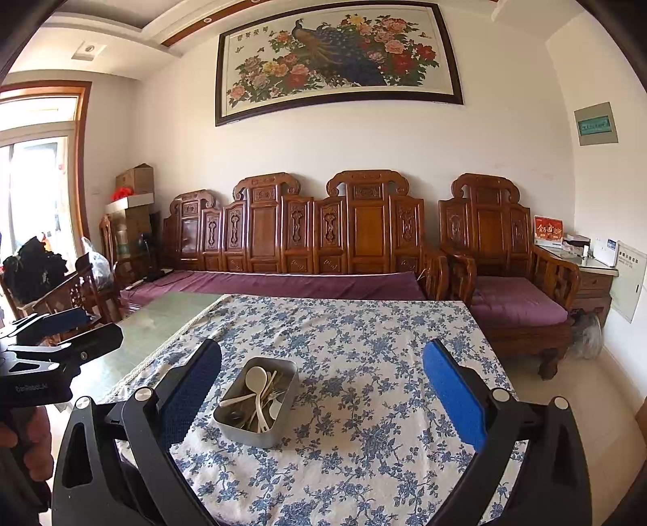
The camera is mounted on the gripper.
(1) How far do you reckon the surface at (x=309, y=183) is from the surface at (x=337, y=437)? Tell me briefly.
Solution: Roughly 153 cm in a straight line.
(2) is the camera less than 61 cm away from the surface at (x=337, y=437)
Yes or no?
Solution: Yes.
(3) distance the surface at (x=262, y=111) and the surface at (x=316, y=189)
Tell me briefly.
Solution: Roughly 73 cm.
(4) whether the surface at (x=138, y=200) is farther from the viewer than the surface at (x=123, y=351)
Yes or no?
Solution: Yes.
(5) is the surface at (x=262, y=111) closer than 200 cm to the camera
Yes or no?
Solution: Yes.
(6) Under 400 cm from the camera, the surface at (x=316, y=189)? Yes or no?
Solution: Yes.
(7) Work out how far the surface at (x=329, y=65) is from the camera's viewpoint. Answer in a sentence.
Solution: It's roughly 129 cm from the lens.
(8) How far does the surface at (x=309, y=183) lie from the point of view of this shot? Tell me briefly.
Solution: Roughly 162 cm from the viewpoint.
